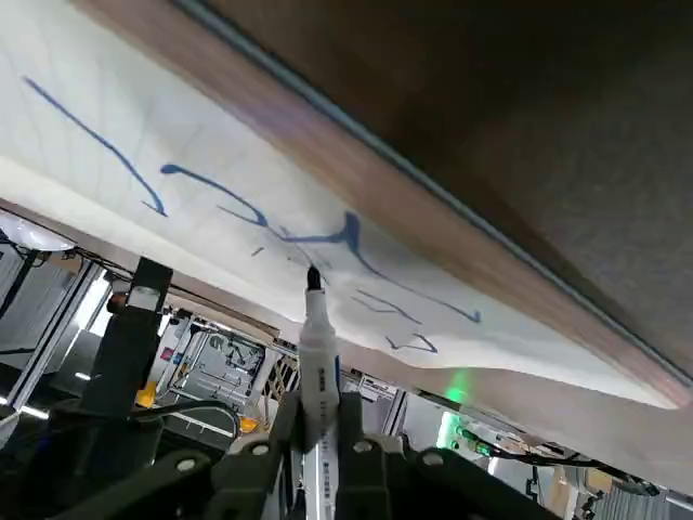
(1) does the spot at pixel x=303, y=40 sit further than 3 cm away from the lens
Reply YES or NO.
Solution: YES
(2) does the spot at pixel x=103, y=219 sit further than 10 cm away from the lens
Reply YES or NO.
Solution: YES
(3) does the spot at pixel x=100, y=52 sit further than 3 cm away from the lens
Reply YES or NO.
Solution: YES
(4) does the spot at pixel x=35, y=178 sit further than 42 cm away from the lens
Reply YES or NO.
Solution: NO
